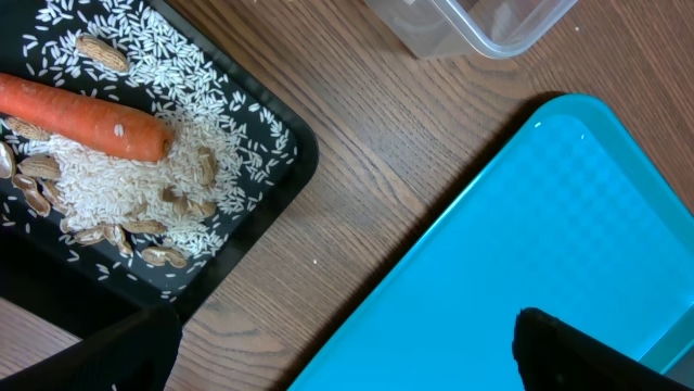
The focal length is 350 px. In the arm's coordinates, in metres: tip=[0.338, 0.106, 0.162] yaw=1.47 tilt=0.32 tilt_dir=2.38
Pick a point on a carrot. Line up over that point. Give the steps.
Carrot: pixel (80, 117)
Where the gripper would land: (301, 195)
Error right in the image ≈ -0.124 m
Error up in the image ≈ 0.054 m
Image right, in the arm's axes = (cos(yaw), sin(yaw)) = (cos(1.47), sin(1.47)) = (0.101, 0.995)
Image up, in the arm's axes = (-sin(yaw), cos(yaw)) = (-0.995, 0.101)
Move = error right * image right + error up * image up = -0.124 * (0.101, 0.995) + 0.054 * (-0.995, 0.101) = (-0.066, -0.118) m
New position = tip + move = (0.338, 0.106) + (-0.066, -0.118) = (0.272, -0.012) m
Distance to move = sqrt((-0.066)^2 + (-0.118)^2) = 0.135 m
Lined up before the move (within 0.02 m)? 0.135 >= 0.02, so no
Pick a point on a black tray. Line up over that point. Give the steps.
Black tray: pixel (54, 287)
Where the gripper would land: (301, 195)
Error right in the image ≈ -0.159 m
Error up in the image ≈ -0.052 m
Image right, in the arm's axes = (cos(yaw), sin(yaw)) = (cos(1.47), sin(1.47)) = (0.101, 0.995)
Image up, in the arm's axes = (-sin(yaw), cos(yaw)) = (-0.995, 0.101)
Move = error right * image right + error up * image up = -0.159 * (0.101, 0.995) + (-0.052) * (-0.995, 0.101) = (0.036, -0.163) m
New position = tip + move = (0.338, 0.106) + (0.036, -0.163) = (0.374, -0.057) m
Distance to move = sqrt(0.036^2 + (-0.163)^2) = 0.167 m
Lined up before the move (within 0.02 m)? 0.167 >= 0.02, so no
